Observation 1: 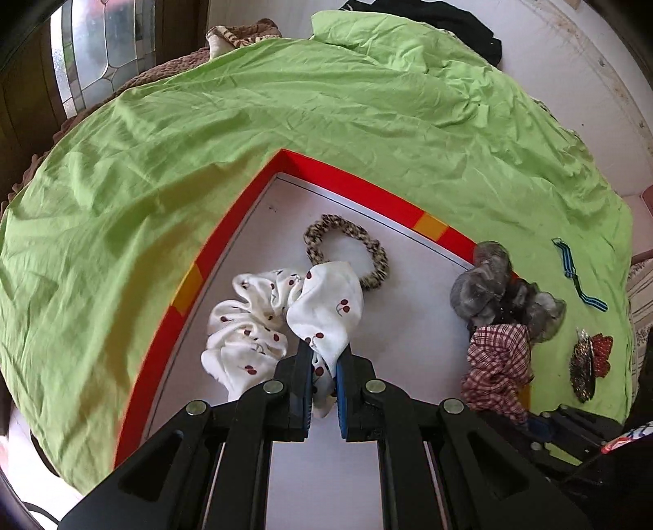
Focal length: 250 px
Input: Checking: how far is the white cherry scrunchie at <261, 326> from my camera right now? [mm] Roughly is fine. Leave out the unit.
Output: 104
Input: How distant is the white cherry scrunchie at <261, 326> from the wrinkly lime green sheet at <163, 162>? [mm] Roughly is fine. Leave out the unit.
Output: 164
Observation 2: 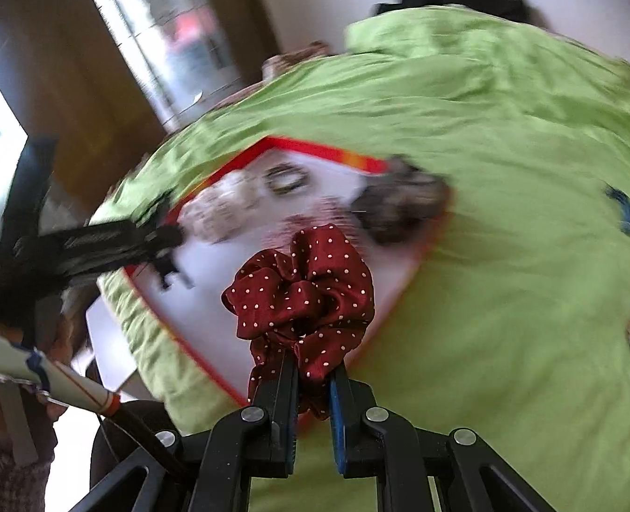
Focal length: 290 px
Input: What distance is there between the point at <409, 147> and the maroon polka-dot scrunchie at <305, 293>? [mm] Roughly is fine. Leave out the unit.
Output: 316
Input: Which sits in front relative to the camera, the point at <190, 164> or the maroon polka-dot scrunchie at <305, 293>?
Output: maroon polka-dot scrunchie at <305, 293>
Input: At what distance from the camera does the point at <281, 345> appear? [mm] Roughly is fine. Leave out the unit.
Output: 109
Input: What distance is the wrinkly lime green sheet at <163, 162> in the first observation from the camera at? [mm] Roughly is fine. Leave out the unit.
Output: 160
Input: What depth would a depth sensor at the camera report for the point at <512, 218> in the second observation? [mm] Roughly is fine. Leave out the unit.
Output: 247
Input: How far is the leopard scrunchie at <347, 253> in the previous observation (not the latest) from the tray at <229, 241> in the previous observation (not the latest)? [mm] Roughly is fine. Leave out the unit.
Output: 80
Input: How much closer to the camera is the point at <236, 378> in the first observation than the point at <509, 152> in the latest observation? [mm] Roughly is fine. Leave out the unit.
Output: 220
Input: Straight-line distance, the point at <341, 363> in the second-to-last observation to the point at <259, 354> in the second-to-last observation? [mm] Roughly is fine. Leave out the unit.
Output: 34
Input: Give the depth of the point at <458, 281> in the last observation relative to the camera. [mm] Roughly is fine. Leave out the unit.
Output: 220
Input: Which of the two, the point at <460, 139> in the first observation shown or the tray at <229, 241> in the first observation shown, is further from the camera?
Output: point at <460, 139> in the first observation shown
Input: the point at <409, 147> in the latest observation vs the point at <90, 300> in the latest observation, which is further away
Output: point at <90, 300> in the latest observation
